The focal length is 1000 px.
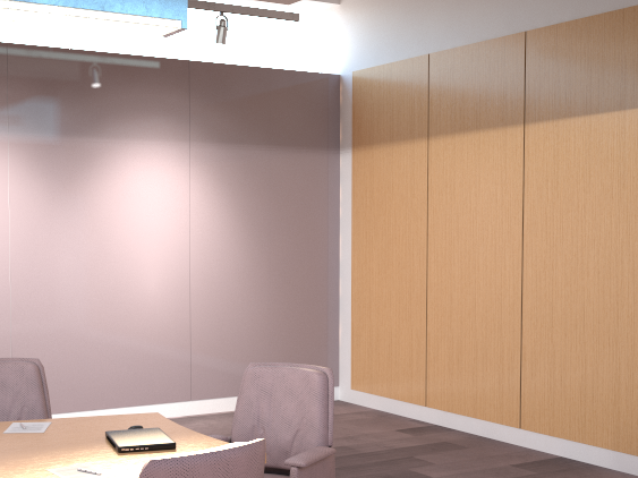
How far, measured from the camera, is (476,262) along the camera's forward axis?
7865 mm

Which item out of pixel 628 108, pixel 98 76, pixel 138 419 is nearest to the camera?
pixel 138 419

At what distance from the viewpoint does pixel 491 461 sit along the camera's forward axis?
6.96m

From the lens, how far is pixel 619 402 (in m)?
6.71

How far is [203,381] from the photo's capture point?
865cm

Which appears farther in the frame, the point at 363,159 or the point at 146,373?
the point at 363,159

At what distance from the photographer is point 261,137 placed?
29.4ft

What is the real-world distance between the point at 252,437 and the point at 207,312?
398 centimetres

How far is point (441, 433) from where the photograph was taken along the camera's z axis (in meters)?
7.92

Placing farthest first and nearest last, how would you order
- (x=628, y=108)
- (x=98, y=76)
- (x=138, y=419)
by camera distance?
(x=98, y=76) → (x=628, y=108) → (x=138, y=419)

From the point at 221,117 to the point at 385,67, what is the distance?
149 centimetres

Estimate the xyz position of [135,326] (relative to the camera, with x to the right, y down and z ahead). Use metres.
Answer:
(-1.53, 0.73, 8.30)

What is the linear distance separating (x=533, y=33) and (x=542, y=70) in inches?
11.6

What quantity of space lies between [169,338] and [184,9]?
15.9 ft

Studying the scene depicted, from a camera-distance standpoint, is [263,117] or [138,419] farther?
[263,117]

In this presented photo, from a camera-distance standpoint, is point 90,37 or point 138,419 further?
point 90,37

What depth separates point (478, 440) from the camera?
767 centimetres

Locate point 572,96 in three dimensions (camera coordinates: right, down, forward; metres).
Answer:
(1.74, -0.97, 7.06)

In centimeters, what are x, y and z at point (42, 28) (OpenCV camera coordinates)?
(-226, -171, 819)

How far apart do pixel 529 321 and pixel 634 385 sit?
100 centimetres

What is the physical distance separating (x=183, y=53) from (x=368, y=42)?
5.41 ft

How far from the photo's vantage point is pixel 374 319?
29.4 ft

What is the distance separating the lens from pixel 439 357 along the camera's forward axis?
823 centimetres
